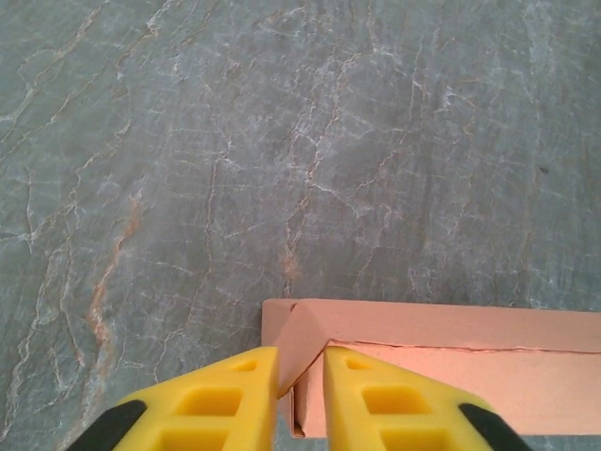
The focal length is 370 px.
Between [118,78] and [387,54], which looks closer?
[118,78]

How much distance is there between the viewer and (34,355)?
0.190m

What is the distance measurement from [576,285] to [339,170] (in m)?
0.201

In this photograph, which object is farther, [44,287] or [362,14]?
[362,14]

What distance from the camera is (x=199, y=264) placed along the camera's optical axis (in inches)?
8.83

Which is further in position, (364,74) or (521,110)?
(521,110)

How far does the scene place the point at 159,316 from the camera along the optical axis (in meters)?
0.210

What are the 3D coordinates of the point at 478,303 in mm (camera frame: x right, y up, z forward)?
(127, -53, 256)

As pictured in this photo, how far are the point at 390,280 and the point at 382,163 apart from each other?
0.089 metres

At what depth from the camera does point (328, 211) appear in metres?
0.255

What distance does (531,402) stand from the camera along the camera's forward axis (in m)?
0.130

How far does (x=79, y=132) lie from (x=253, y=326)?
0.544ft

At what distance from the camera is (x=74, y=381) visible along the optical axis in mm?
190

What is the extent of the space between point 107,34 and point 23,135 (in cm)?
9.6

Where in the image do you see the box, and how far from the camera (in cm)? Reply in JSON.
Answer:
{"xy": [451, 329], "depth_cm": 12.6}

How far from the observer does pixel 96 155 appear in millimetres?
233

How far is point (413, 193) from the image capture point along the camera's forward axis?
0.904ft

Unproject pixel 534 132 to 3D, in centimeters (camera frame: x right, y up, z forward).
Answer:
(21.2, 8.4, 32.5)
